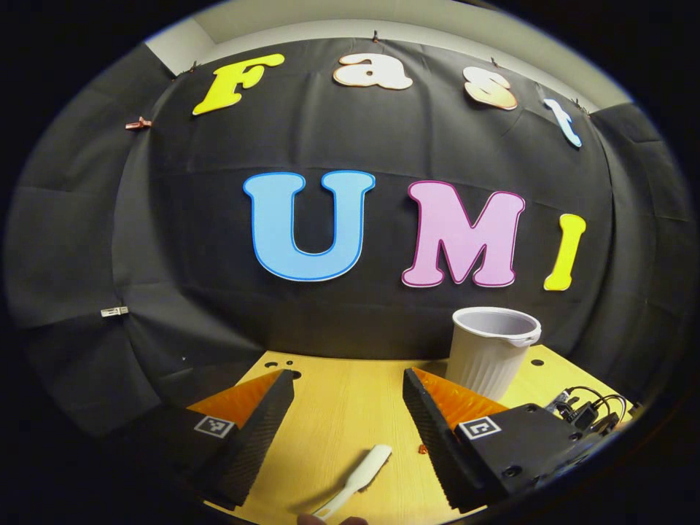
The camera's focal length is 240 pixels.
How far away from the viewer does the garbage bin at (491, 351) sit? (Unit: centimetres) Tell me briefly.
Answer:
In camera coordinates, the garbage bin at (491, 351) has a depth of 38.4 centimetres.
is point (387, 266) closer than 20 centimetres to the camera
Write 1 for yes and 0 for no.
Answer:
0
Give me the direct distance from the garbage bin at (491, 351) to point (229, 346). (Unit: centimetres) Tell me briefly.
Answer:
The estimated distance from point (229, 346) to the garbage bin at (491, 351) is 69.5 centimetres.
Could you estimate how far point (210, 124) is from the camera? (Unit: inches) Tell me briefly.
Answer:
Point (210, 124) is at a depth of 18.1 inches.
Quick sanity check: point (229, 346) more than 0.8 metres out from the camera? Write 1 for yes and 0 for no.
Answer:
0
